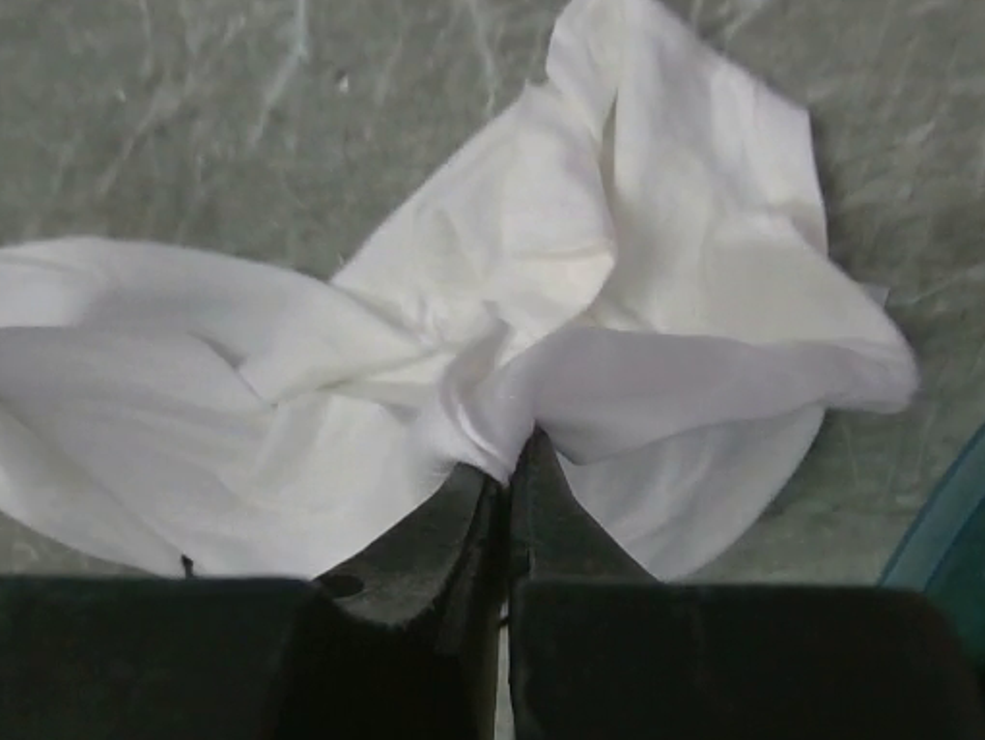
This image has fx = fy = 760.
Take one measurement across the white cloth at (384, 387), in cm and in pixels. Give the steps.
True span ≈ 44.6 cm
Opposite edges: (45, 535), (819, 198)
Span in the image = √((819 − 45)² + (535 − 198)²) = 844 px
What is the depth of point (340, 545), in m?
0.363
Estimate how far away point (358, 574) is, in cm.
7.8
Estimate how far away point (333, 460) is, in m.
0.387
